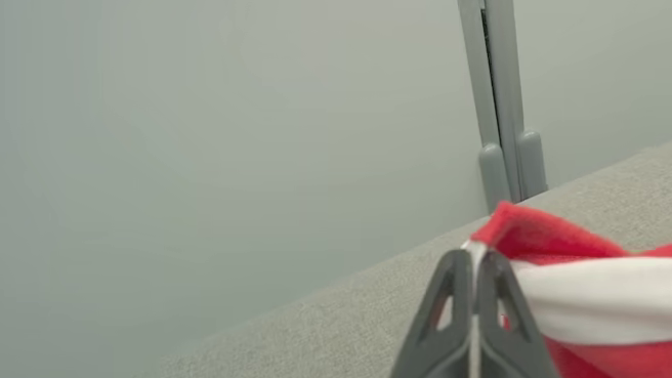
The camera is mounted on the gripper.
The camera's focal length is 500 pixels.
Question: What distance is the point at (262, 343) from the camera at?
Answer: 35.2 cm

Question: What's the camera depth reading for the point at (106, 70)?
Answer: 60.1 cm

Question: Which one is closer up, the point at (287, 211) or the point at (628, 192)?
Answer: the point at (628, 192)

